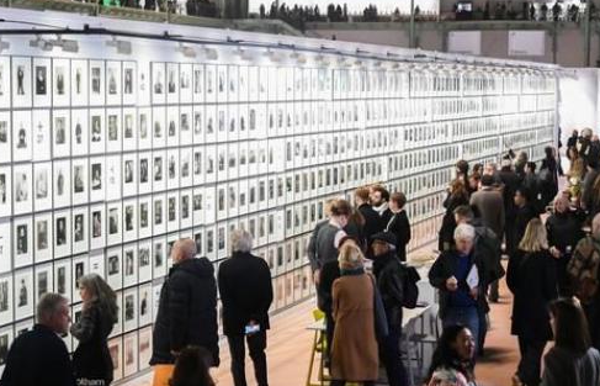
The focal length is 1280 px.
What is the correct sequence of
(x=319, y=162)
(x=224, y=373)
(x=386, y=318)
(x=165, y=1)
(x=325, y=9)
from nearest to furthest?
1. (x=386, y=318)
2. (x=224, y=373)
3. (x=319, y=162)
4. (x=165, y=1)
5. (x=325, y=9)

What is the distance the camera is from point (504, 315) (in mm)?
16335

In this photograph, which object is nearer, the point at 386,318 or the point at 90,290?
the point at 90,290

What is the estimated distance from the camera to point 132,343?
12.4 meters

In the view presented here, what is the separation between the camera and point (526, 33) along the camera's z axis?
179 feet

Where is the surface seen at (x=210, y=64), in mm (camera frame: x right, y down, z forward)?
(-978, -1393, 13983)

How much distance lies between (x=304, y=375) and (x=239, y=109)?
11.2ft

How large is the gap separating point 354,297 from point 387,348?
922 millimetres

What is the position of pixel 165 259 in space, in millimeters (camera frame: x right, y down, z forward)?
(-1360, 674, 13021)

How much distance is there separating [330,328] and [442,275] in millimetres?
1260

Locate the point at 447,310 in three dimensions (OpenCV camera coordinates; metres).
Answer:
(1.36, 1.07, 11.76)

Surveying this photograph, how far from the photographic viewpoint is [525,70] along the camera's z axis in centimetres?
3224

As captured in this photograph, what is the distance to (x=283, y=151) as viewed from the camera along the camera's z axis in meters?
16.3

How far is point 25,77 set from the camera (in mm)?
10401

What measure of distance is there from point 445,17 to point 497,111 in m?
26.7

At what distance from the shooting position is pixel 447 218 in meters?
15.8

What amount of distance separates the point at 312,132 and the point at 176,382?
37.4 ft

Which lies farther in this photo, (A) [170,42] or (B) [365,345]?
(A) [170,42]

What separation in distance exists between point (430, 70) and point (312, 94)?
6.29 meters

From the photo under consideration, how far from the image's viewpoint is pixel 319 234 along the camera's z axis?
43.8 feet

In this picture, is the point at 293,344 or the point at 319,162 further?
the point at 319,162

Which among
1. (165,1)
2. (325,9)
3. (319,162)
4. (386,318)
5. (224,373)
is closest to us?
(386,318)

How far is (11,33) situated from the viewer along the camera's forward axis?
32.8 feet
